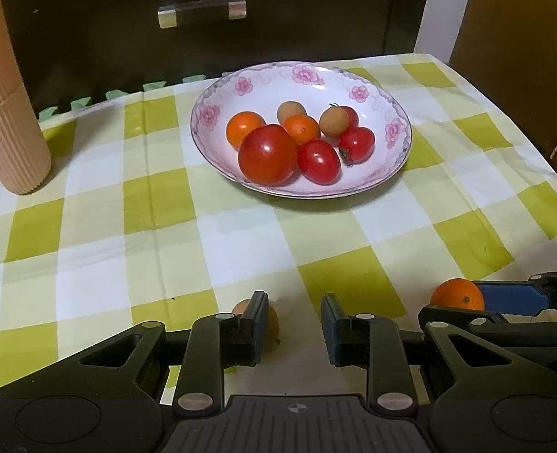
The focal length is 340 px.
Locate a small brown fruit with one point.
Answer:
(273, 320)

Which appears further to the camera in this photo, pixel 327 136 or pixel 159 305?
pixel 327 136

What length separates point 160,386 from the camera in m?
0.08

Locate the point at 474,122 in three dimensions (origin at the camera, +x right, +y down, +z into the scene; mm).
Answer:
(213, -114, 313)

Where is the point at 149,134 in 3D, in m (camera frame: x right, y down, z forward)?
(-0.118, -0.083, 0.286)

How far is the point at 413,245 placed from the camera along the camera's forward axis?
22.7cm

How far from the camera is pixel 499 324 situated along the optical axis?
10.9 centimetres

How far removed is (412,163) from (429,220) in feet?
0.20

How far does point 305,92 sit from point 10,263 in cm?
30.2

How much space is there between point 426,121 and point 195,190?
23.6 centimetres

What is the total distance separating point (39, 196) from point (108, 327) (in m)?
0.14

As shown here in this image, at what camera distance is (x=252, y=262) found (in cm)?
21.6

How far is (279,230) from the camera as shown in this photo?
0.23 metres

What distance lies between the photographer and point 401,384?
2.54 inches

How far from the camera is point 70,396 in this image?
0.06m

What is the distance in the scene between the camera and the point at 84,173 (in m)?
0.26

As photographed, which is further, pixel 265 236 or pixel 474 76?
pixel 474 76

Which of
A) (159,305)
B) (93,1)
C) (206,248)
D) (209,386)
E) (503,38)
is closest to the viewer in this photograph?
(209,386)
